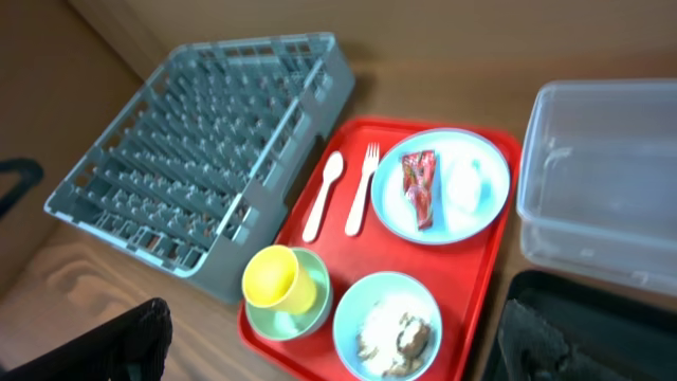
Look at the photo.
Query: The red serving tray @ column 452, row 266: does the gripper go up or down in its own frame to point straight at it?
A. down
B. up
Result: A
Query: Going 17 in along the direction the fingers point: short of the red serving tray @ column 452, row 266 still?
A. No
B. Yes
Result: A
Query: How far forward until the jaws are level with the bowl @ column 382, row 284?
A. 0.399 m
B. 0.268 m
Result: B
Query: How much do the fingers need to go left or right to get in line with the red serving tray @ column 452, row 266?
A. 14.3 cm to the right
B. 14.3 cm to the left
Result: A
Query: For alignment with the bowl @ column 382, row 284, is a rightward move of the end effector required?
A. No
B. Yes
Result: B
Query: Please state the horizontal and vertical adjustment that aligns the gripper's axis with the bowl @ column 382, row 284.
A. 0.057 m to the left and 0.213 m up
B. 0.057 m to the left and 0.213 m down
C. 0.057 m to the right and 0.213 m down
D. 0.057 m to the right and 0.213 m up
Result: C
